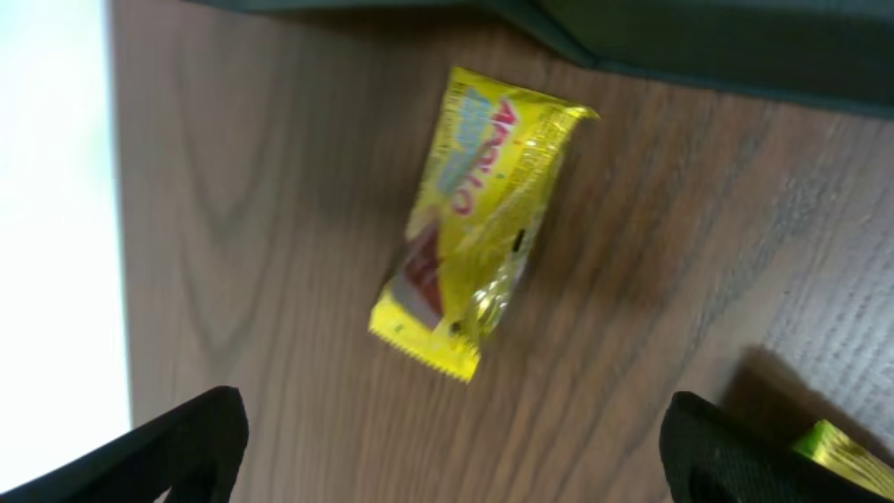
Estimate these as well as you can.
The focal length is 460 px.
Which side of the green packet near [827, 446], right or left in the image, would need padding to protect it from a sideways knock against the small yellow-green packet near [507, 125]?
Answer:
left
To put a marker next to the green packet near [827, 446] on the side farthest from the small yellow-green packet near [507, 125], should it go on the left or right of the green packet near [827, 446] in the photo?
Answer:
right
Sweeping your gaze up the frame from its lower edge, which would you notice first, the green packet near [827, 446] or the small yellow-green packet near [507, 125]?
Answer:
the green packet
